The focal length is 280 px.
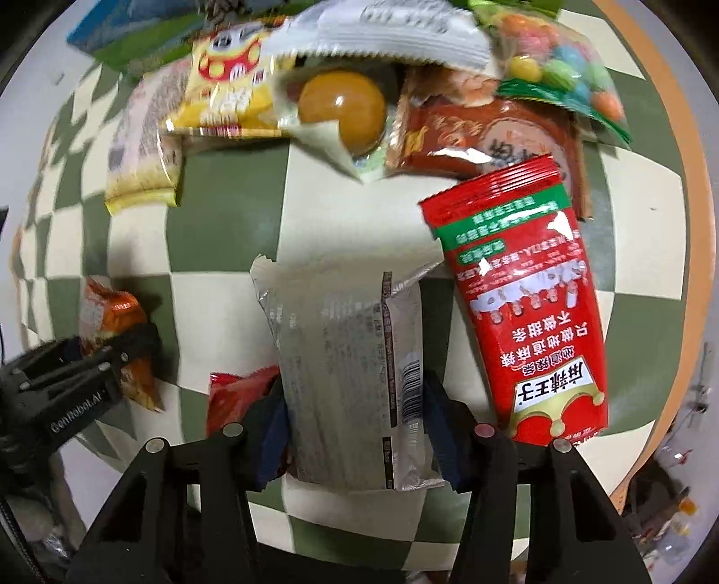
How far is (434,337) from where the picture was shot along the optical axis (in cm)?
12.9

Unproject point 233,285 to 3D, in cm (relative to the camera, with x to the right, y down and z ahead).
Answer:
(-7.2, -1.2, 15.0)

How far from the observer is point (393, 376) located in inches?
3.49

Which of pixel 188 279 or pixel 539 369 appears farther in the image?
pixel 188 279

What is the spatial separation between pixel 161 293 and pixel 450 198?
0.19 metres

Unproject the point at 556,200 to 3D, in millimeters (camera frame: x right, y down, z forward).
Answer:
(87, -46, 92)

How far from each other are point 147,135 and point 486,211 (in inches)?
8.34

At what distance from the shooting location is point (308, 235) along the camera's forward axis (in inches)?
5.44

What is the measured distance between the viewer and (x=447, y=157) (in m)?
0.11

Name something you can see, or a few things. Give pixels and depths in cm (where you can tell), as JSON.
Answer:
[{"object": "red packet", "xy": [238, 395]}, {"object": "silver packet", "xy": [346, 359], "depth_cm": 9.0}]

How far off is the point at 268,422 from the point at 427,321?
0.277 ft

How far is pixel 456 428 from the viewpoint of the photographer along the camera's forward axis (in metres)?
0.07

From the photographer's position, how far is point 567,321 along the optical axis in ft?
0.32

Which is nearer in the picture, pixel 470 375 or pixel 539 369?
pixel 539 369

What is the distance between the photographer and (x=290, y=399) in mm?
94

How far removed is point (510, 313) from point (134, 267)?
0.26 meters

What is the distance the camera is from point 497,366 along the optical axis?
0.11 meters
